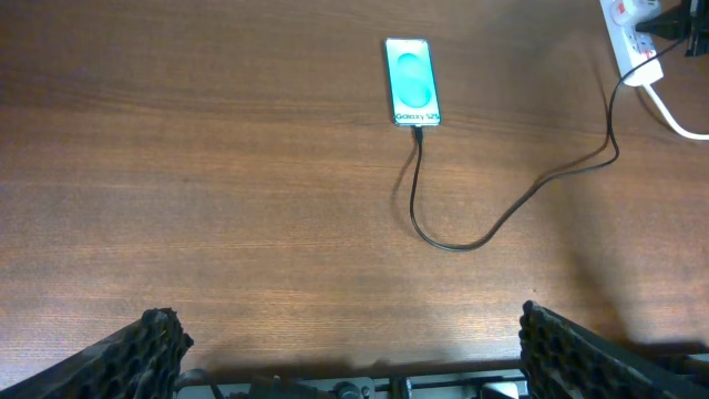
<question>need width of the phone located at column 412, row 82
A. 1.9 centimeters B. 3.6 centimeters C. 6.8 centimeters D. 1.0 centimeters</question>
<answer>C</answer>
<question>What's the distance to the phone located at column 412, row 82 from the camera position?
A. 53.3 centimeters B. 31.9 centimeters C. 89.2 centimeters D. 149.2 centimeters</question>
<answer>A</answer>
